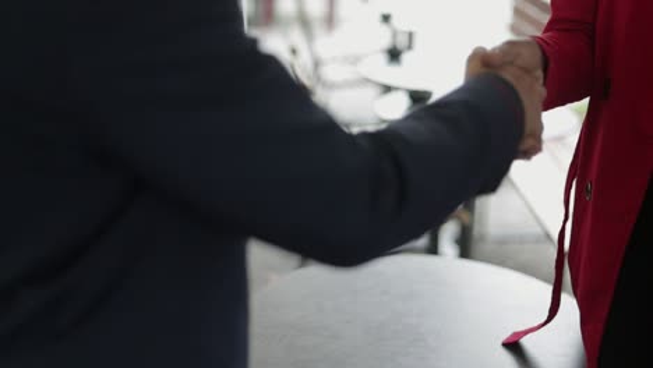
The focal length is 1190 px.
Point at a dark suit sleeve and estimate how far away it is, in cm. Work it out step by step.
Location: (285, 144)
Opposite edges: (80, 94), (490, 190)
Size in the image = sqrt((490 - 80)^2 + (190 - 94)^2) = 421 px
Real size ≈ 42.0 cm
Depth = focal length * real size / size in the image = 1190 * 42.0 / 421 = 118.7 cm
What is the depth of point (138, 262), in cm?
125.4
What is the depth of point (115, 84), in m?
1.124
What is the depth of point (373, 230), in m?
1.239
